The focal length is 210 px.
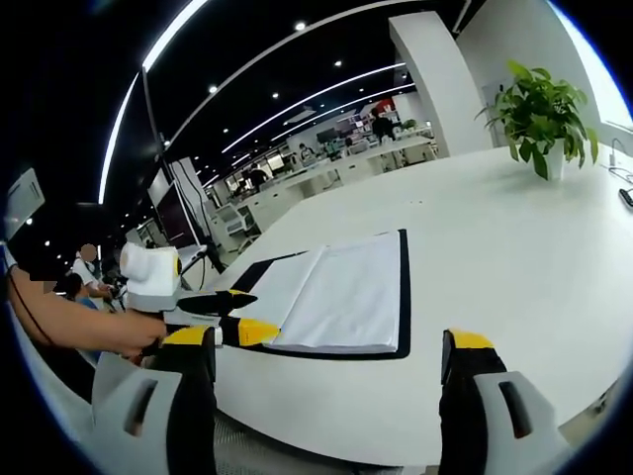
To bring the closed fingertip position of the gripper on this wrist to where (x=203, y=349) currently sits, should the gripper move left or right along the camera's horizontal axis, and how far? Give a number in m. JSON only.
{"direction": "left", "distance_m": 0.059}

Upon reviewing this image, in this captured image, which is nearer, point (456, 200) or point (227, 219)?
point (456, 200)

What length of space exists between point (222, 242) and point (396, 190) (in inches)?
135.53

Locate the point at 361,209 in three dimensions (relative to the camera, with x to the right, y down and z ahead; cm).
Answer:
(12.5, -11.3, 70.6)

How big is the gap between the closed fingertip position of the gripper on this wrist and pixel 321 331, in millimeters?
165

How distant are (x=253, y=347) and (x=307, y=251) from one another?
31.7 centimetres

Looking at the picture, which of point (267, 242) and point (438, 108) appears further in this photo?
point (438, 108)

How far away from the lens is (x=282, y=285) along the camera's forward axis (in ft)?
1.480

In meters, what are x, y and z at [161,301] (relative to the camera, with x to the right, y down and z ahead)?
(-0.174, 0.063, 0.166)

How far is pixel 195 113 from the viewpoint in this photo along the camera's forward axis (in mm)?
2500

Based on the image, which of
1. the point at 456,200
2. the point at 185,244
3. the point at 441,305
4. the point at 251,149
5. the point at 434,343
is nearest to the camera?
the point at 434,343

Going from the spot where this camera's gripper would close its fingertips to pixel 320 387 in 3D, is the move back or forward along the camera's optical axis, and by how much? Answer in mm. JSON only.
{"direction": "forward", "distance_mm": 82}

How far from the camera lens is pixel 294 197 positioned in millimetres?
2929

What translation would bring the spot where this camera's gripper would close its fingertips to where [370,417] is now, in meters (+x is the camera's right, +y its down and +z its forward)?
(0.042, 0.115, 0.027)

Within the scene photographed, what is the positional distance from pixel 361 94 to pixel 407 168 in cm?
590.7

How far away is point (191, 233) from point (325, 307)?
20.73 inches

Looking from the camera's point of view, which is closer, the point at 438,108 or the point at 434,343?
the point at 434,343

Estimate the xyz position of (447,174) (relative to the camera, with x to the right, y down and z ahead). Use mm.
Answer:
(477, -263, 684)

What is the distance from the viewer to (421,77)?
1.799 meters

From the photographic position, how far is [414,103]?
5.097 meters

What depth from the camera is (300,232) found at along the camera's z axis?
2.492 ft

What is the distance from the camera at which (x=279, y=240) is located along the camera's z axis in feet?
2.526

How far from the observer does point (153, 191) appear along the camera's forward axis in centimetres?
360.7

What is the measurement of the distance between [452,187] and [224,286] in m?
0.793

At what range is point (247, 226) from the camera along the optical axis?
3.251 meters

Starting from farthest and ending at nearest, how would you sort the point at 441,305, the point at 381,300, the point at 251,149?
1. the point at 251,149
2. the point at 381,300
3. the point at 441,305

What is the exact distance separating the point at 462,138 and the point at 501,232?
262.5 centimetres
